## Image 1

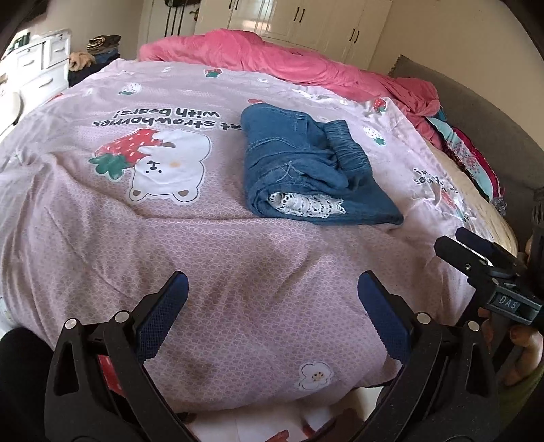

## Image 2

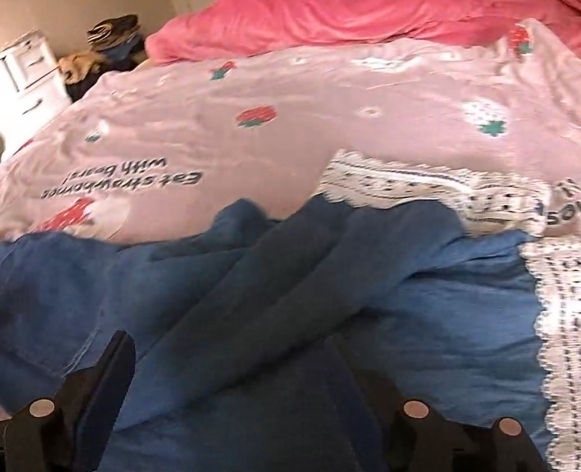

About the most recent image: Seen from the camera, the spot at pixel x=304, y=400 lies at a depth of 159 mm.
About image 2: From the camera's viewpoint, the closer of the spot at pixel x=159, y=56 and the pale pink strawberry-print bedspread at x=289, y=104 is the pale pink strawberry-print bedspread at x=289, y=104.
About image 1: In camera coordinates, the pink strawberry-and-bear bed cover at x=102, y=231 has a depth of 129 mm.
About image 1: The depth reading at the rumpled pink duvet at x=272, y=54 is 657 mm.
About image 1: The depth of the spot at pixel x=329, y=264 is 167 mm.
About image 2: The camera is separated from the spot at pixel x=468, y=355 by 165 mm.
